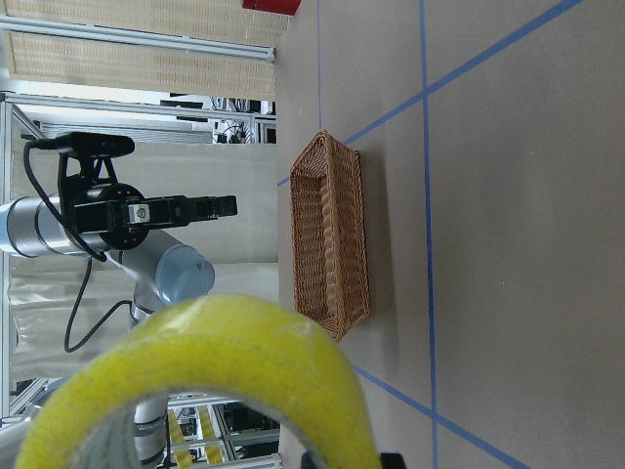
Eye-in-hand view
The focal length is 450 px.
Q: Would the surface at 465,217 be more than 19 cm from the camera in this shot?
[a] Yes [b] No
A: a
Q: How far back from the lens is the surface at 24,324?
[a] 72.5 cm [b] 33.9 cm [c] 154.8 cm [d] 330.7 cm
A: c
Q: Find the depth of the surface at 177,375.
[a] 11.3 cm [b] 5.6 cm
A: a
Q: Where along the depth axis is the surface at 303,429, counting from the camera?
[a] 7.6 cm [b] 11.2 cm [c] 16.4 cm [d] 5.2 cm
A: b
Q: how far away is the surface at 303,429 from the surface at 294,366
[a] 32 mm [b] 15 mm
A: b
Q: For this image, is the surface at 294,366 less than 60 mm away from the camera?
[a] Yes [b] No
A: b
